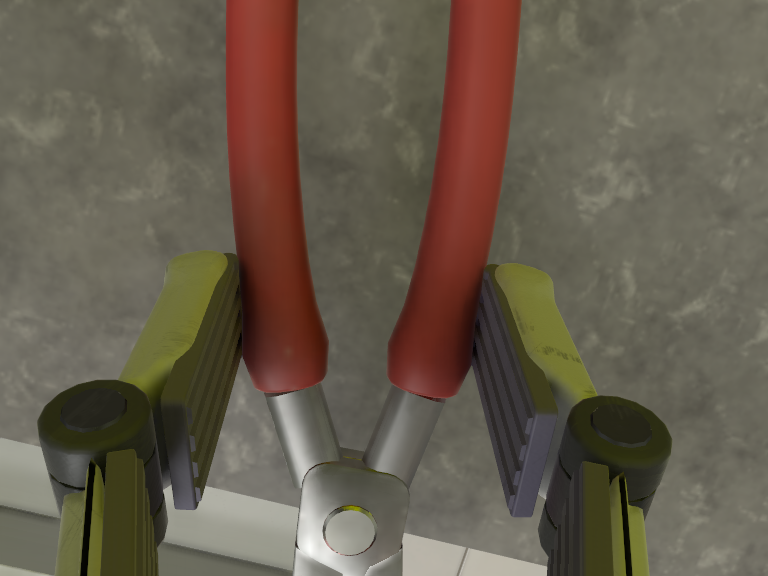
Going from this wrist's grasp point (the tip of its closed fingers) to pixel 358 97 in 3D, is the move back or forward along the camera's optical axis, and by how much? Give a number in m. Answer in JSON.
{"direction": "forward", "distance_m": 0.064}

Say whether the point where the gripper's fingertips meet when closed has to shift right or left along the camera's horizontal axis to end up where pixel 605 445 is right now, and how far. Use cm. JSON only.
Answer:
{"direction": "right", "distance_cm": 3.5}

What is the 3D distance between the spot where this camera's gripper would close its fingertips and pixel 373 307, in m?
0.078

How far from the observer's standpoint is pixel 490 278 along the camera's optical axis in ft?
0.452

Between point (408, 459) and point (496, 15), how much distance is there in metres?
0.089

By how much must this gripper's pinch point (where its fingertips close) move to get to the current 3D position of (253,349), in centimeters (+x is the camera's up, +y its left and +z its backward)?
(-0.1, 2.1, -0.3)

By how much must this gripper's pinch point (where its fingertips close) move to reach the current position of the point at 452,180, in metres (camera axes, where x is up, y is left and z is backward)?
(0.032, -0.018, 0.001)

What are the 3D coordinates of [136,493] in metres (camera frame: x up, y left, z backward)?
(-0.026, 0.031, -0.089)

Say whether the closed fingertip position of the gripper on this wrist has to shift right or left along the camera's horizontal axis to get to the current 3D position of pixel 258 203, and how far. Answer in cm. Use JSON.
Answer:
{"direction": "left", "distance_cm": 1.9}

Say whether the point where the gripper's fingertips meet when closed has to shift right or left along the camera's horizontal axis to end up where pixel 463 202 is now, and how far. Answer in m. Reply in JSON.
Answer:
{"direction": "right", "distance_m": 0.020}

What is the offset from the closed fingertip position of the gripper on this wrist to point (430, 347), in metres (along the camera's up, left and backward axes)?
(-0.001, -0.014, -0.004)

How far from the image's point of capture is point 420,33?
19.7 cm

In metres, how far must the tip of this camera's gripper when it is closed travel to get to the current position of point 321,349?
0.010

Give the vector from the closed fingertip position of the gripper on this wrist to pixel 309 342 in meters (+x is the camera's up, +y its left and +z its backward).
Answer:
(0.000, 0.010, -0.003)

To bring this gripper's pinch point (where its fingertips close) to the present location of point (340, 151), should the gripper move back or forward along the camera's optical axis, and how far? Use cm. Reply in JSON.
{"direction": "forward", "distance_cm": 6.7}

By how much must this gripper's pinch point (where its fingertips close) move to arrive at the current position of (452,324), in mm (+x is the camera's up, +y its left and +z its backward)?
(4, -18, -4)

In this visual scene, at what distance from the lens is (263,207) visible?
0.437 ft

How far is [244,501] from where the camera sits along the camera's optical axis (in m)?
0.508
